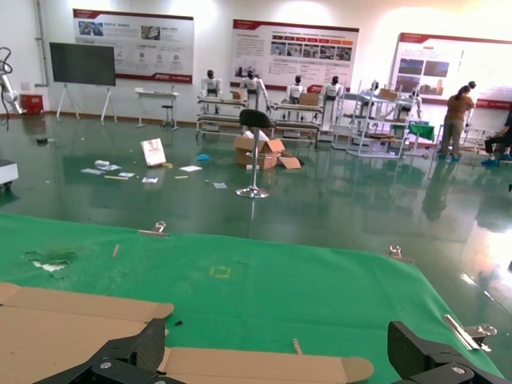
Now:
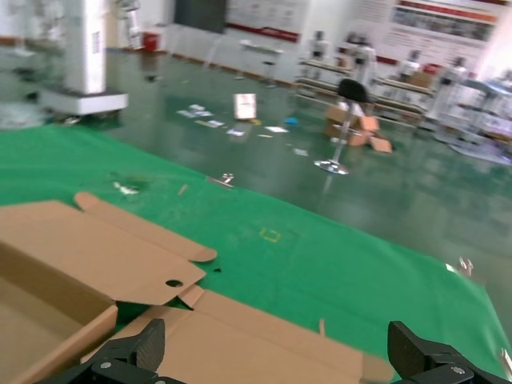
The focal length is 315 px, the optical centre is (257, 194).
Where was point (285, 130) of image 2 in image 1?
[198, 168]
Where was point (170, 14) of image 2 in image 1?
[50, 73]
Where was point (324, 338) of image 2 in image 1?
[303, 356]
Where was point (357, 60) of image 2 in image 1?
[249, 91]
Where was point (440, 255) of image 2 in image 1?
[368, 248]
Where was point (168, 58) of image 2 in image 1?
[57, 117]
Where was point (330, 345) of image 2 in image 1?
[310, 360]
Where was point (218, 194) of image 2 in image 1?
[155, 245]
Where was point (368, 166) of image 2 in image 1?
[284, 184]
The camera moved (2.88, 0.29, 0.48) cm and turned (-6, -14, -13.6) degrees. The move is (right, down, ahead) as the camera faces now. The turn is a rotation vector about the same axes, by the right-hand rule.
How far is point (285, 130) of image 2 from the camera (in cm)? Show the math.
Match in image 1: (198, 168)
Lens distortion: small
Without the rotation = (198, 168) rotated by (6, 14, 13.6) degrees = (286, 131)
Parallax in x = 286 - 285 = 1 px, too small to triangulate
Depth ≈ 424.0 cm
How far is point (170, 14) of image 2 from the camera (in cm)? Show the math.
Match in image 1: (50, 73)
Lens distortion: small
Without the rotation = (50, 73) rotated by (6, 14, 13.6) degrees = (173, 14)
Parallax in x = 173 - 170 = 3 px, too small to triangulate
Depth ≈ 630.4 cm
